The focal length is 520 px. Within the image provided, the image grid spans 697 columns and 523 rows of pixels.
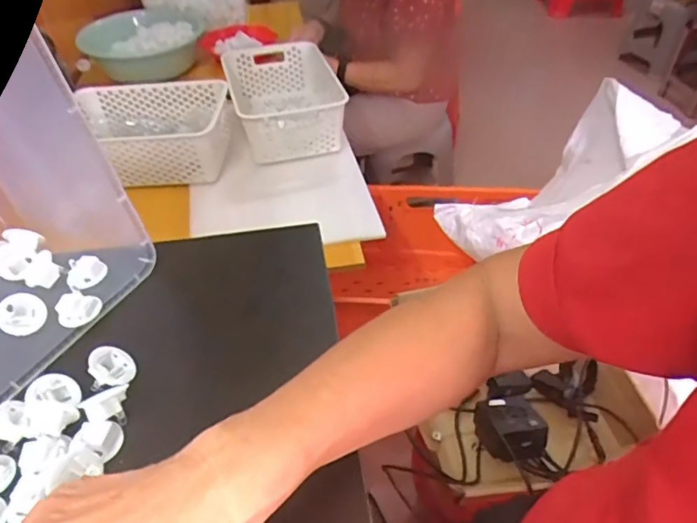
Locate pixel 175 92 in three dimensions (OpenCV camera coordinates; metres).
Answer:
(-0.337, -0.329, 1.019)

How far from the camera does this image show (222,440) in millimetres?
248

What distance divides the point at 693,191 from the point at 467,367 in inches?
5.84

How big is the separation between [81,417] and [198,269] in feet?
0.551

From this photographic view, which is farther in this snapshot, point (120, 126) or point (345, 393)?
point (120, 126)

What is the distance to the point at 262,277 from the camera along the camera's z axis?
47.5 cm

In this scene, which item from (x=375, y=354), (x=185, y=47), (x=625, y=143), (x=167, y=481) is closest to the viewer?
(x=167, y=481)

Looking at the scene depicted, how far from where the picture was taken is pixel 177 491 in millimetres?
228

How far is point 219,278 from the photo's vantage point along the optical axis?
0.481m

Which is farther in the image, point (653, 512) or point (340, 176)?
point (340, 176)

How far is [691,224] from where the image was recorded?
214mm

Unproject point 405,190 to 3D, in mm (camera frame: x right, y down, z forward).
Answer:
(145, -181, 1335)

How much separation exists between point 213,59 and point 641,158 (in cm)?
102.6

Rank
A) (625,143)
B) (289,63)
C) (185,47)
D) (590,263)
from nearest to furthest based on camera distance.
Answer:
(590,263), (625,143), (289,63), (185,47)

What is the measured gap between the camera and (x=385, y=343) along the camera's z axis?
29.6cm

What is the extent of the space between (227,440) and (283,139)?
0.811 meters

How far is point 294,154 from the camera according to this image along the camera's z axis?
101.3 centimetres

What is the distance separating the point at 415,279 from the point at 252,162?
0.667 metres

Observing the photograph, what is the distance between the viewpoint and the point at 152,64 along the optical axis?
124.3cm

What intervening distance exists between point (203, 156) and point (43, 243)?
0.468 metres

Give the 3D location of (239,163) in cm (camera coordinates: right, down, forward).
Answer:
(-20.6, -18.6, 99.1)

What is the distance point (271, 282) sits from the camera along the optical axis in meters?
0.473
